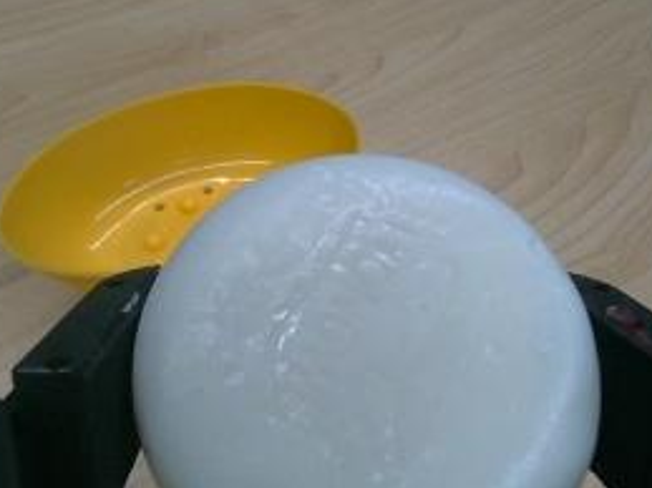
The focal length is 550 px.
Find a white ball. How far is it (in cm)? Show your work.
Location: (366, 366)
Edges: (134, 363), (595, 363)
Size in pixels = 595 - 134 = 461 px
Actual size ≈ 6.2 cm
Depth = focal length · actual size / size in pixels = 550 · 6.2 / 461 = 7.4 cm
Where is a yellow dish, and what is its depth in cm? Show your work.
Location: (112, 194)
Edges: (16, 255), (298, 90)
Size in pixels = √((298 - 16)² + (255 - 90)²) = 327 px
Actual size ≈ 11.7 cm
Depth = focal length · actual size / size in pixels = 550 · 11.7 / 327 = 19.7 cm
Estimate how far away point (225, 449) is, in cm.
6.7
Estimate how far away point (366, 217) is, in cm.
7.8
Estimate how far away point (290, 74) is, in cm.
30.4
